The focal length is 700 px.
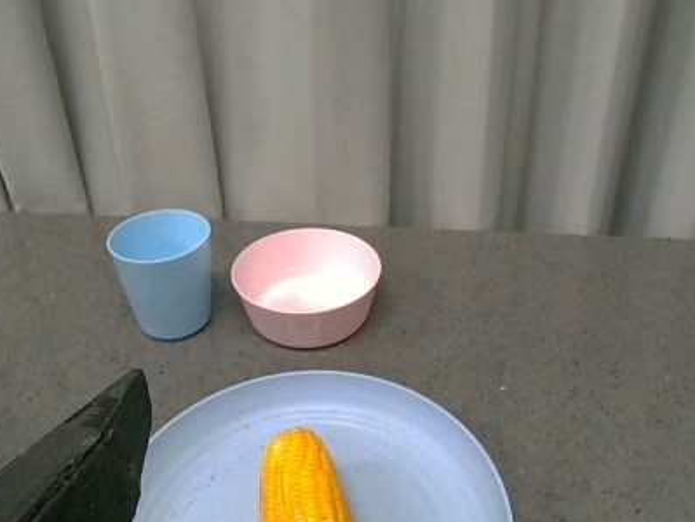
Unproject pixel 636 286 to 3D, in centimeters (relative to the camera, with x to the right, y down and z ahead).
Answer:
(25.7, 2.2, 61.1)

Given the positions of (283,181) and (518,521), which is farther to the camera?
(283,181)

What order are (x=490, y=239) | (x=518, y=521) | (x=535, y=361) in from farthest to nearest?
(x=490, y=239) > (x=535, y=361) > (x=518, y=521)

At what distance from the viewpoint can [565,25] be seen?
2.006ft

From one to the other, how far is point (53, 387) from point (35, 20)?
33.4 cm

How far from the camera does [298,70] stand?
2.017ft

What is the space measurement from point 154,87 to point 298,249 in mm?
199

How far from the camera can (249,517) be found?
16.13 inches

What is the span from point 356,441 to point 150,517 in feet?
0.434

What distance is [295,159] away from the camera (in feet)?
2.208

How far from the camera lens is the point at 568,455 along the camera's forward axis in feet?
1.483

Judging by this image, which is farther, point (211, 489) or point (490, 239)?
point (490, 239)

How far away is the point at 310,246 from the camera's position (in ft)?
2.026

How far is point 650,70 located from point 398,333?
34.7 centimetres

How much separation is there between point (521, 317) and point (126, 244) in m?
0.326

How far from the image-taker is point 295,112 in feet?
2.105

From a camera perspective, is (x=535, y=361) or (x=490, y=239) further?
(x=490, y=239)

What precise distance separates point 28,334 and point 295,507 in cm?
31.9

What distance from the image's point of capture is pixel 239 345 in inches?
21.85

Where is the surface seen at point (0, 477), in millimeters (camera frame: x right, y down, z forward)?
(-38, 24, 77)

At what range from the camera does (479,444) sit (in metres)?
0.418

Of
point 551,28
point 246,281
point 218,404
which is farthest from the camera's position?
point 551,28

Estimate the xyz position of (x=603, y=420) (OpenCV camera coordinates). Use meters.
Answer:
(0.176, 0.109, 0.476)
